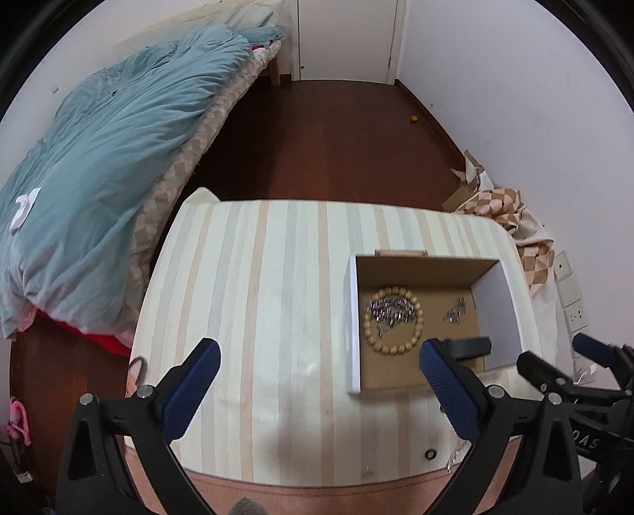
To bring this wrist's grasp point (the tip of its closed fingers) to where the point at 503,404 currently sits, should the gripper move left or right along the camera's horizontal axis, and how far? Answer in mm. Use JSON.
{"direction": "right", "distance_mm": 61}

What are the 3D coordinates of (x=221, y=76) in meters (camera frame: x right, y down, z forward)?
(-0.289, -0.576, 0.513)

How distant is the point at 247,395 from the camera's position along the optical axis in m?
0.22

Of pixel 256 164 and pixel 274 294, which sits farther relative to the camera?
pixel 256 164

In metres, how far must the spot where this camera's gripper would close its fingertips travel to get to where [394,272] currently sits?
0.14

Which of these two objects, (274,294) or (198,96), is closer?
(274,294)

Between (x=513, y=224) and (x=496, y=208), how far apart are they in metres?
0.07

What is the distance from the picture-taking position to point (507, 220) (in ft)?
1.87

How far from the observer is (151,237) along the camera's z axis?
0.36 meters

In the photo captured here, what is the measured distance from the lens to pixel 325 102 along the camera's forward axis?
1427 mm

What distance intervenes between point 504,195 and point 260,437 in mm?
851

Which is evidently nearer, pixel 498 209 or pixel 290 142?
pixel 498 209

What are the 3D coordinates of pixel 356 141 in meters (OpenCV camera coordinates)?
(0.205, -0.685, 1.166)

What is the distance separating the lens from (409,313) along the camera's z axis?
0.854ft

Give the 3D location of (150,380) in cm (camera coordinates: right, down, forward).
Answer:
(-20.1, 13.3, 21.8)

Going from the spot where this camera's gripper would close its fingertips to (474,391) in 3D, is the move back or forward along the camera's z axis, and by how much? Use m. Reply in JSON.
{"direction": "back", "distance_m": 0.066}

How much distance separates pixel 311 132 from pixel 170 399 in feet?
4.59

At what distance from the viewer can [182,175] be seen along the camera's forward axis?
0.43 meters

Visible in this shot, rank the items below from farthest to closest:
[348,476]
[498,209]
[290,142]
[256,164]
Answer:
[290,142], [256,164], [498,209], [348,476]

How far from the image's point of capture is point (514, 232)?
61.7 cm

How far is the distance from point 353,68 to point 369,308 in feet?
7.42

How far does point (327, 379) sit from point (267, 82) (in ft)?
7.49

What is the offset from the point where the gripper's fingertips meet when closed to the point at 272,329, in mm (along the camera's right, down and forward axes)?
(-49, 31, 126)

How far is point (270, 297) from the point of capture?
274 millimetres

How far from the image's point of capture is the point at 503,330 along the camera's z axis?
0.669 ft

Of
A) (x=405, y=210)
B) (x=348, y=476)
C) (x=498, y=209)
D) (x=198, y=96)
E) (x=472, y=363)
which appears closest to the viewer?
(x=348, y=476)

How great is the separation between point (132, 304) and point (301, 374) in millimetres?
287
